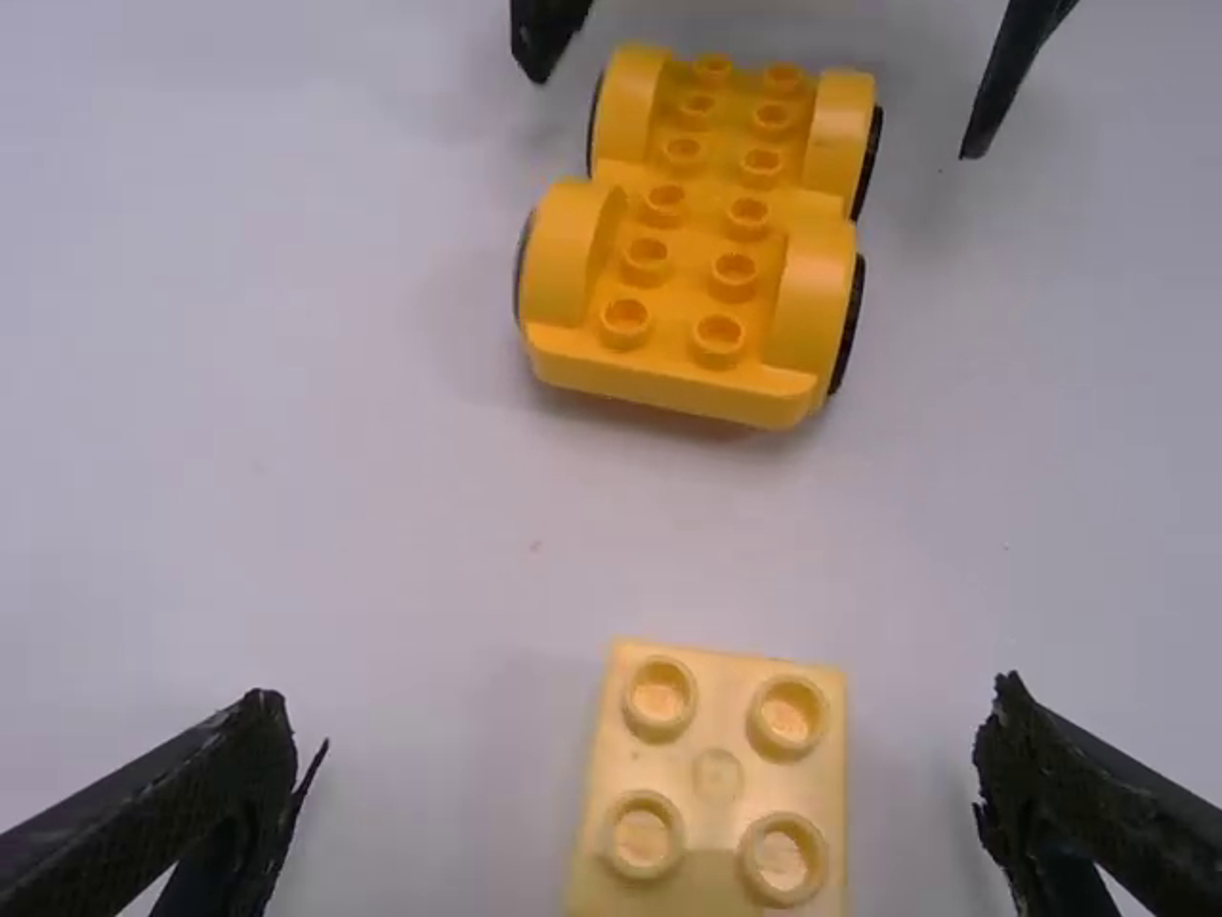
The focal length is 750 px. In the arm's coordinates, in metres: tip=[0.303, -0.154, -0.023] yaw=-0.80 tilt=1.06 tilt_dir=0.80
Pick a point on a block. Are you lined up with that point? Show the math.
Block: at (716, 772)
Spot straight below the gripper: (631, 736)
Gap right in the image ≈ 0.010 m
Gap up in the image ≈ -0.006 m
Image right, in the arm's axes = (cos(yaw), sin(yaw)) = (cos(-0.80), sin(-0.80)) = (0.697, -0.717)
Image up, in the arm's axes = (-sin(yaw), cos(yaw)) = (0.717, 0.697)
Move = gap right · image right + gap up · image up = 0.010 · (0.697, -0.717) + (-0.006) · (0.717, 0.697) = (0.003, -0.011) m
Target = tip + move = (0.303, -0.154) + (0.003, -0.011) = (0.306, -0.165) m
Distance to move = √(0.003² + (-0.011)²) = 0.011 m
Lined up (within 0.02 m)? 0.011 < 0.02, so yes
